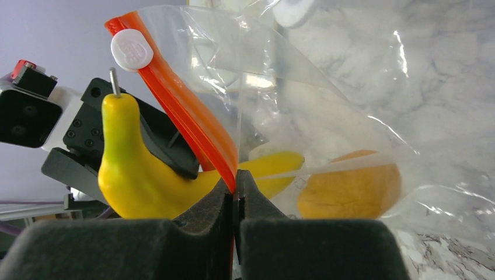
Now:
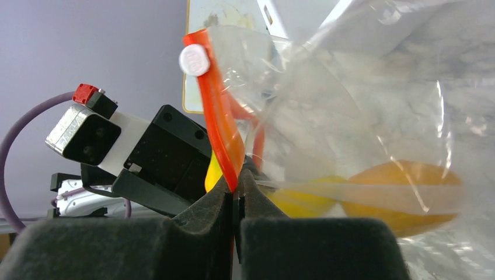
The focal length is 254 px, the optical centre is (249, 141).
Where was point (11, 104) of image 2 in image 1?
hidden
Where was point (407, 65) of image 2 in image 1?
[431, 16]
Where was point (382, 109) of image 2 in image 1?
[401, 72]
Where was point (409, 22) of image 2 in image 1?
out of view
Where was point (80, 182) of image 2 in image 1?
hidden
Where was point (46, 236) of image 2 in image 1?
on the gripper
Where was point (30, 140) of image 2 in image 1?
hidden
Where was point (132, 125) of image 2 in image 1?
moved
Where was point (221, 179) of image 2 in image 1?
on the gripper
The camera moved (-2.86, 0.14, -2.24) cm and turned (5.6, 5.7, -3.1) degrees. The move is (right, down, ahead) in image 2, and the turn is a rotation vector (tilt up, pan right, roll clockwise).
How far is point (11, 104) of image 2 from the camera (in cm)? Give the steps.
Match in image 1: hidden, so can't triangulate
Depth ≈ 58.8 cm
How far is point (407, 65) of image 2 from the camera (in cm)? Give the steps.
Match in image 1: (431, 16)
Lens distortion: small
With the camera's turn undone = (431, 16) rotated by (-5.6, -5.7, 3.1) degrees = (394, 60)
Parallax in x = 394 - 407 = -13 px
Pixels from centre = 394 - 249 = 145 px
Depth = (focal length · move right - pixels from centre · move ahead) / parallax = (254 · (-2.86) - 145 · (-2.24)) / (-13) = (-726.44 - (-324.8)) / (-13) = -401.64 / (-13) = 30.9 cm
